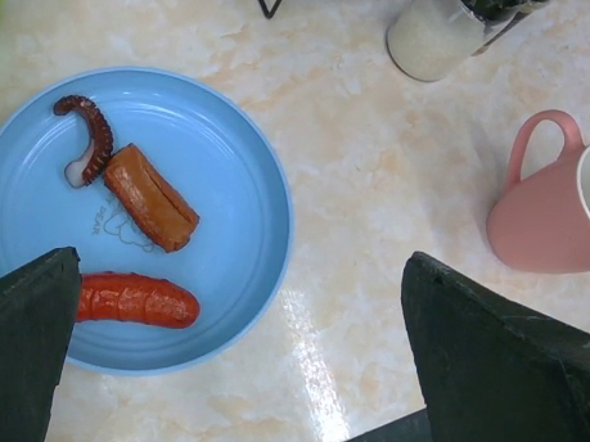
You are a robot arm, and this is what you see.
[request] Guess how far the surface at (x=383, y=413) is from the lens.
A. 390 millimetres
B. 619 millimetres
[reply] A
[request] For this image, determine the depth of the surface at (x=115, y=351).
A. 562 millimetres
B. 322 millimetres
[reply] B
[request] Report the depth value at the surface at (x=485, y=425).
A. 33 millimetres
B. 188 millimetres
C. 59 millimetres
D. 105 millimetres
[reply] D
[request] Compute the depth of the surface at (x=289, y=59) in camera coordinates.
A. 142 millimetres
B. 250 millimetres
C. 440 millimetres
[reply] C
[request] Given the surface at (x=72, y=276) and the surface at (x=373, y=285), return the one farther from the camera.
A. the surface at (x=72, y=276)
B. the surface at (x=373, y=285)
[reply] B
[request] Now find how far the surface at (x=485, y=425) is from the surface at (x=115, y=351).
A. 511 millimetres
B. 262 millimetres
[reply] B
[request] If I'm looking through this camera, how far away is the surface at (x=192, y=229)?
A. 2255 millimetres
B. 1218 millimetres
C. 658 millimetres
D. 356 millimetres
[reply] D
